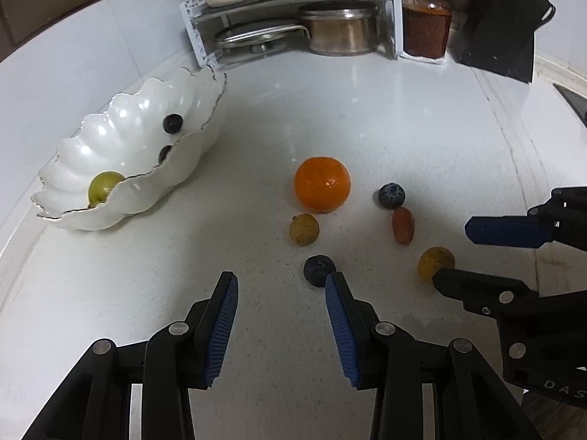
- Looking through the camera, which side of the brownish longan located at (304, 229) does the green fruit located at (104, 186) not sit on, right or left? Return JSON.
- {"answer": "right"}
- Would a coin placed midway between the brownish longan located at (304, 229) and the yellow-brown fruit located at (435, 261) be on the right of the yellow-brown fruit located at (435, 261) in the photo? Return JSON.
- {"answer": "no"}
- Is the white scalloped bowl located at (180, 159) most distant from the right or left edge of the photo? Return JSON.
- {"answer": "right"}
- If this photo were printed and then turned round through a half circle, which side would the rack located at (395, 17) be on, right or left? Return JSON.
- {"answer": "left"}
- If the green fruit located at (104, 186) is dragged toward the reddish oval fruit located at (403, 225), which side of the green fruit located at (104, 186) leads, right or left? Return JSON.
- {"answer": "right"}
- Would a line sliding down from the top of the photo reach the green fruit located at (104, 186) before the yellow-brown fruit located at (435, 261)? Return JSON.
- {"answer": "yes"}
